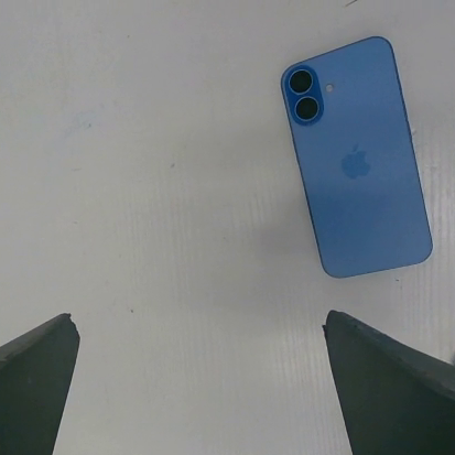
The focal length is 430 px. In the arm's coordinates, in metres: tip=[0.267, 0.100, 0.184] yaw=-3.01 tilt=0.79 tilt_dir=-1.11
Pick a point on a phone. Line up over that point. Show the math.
Phone: at (351, 132)
Going straight down, the gripper lands at: (276, 261)
Offset right in the picture ≈ 0.048 m
Offset up in the picture ≈ 0.086 m
Picture right, in the arm's axes = (cos(yaw), sin(yaw)) = (cos(-3.01), sin(-3.01)) = (-0.991, -0.131)
Picture up, in the arm's axes = (-sin(yaw), cos(yaw)) = (0.131, -0.991)
Move = offset right × picture right + offset up × picture up = 0.048 × (-0.991, -0.131) + 0.086 × (0.131, -0.991) = (-0.036, -0.092) m
Target = tip + move = (0.267, 0.100) + (-0.036, -0.092) = (0.231, 0.008) m
Length of the move = √((-0.036)² + (-0.092)²) = 0.099 m
Lined up to begin with (within 0.02 m)? 0.099 ≥ 0.02, so no
